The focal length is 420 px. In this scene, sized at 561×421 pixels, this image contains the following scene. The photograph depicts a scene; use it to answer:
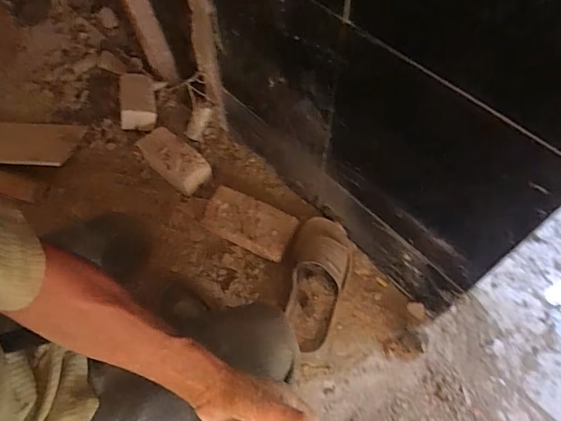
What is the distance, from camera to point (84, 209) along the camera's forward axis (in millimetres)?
909

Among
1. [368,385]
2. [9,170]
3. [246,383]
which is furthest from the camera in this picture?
[9,170]

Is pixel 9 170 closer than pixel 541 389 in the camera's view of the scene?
No

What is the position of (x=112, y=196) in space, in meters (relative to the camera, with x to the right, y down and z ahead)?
(-0.379, -0.031, 0.914)

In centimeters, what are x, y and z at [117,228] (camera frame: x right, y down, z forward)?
(-36.4, 4.1, 89.9)

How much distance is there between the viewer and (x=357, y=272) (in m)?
0.811

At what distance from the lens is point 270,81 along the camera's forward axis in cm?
70.9

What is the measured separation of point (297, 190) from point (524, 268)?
1.519 ft

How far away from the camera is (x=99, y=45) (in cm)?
121.1

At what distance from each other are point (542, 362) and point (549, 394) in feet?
0.166

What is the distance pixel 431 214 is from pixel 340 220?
231mm

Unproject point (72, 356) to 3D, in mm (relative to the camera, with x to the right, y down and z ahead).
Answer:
(-249, 175, 475)

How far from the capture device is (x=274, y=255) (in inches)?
31.94

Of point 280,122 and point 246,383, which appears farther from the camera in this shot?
point 280,122

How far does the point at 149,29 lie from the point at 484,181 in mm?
961

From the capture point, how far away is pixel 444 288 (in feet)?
2.181

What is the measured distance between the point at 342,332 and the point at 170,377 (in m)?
0.422

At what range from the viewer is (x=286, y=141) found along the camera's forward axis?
81.9cm

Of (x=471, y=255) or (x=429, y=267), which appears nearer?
(x=471, y=255)

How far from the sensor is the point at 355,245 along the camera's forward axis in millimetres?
829

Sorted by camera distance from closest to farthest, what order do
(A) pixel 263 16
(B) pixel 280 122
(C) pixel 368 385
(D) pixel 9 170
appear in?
(A) pixel 263 16 → (C) pixel 368 385 → (B) pixel 280 122 → (D) pixel 9 170

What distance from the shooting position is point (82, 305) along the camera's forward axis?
370 mm

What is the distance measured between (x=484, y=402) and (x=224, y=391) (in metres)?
0.510
